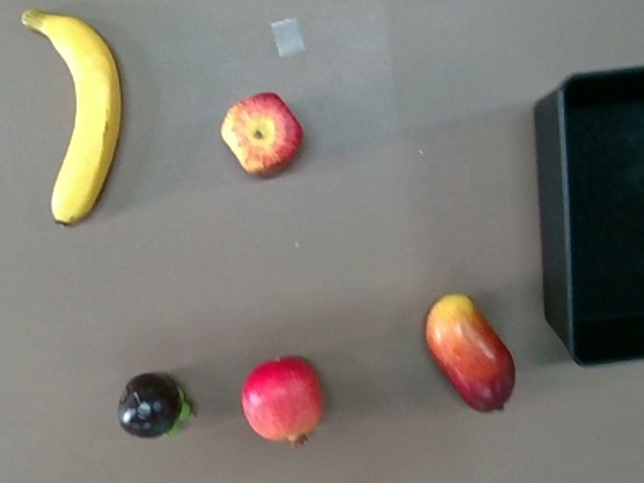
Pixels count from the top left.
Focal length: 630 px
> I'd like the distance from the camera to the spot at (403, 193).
23.9 inches
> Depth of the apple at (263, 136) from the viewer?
21.5 inches
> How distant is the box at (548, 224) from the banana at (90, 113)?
16.6 inches
